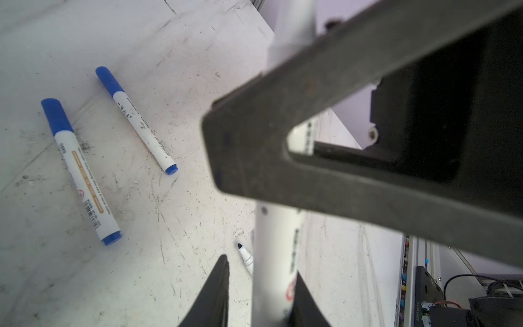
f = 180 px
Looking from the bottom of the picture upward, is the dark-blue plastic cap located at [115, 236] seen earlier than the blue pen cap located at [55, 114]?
yes
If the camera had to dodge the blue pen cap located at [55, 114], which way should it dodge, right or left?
right
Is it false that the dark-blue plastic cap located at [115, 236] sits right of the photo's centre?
yes
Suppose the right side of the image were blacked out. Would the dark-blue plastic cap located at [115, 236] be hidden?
no
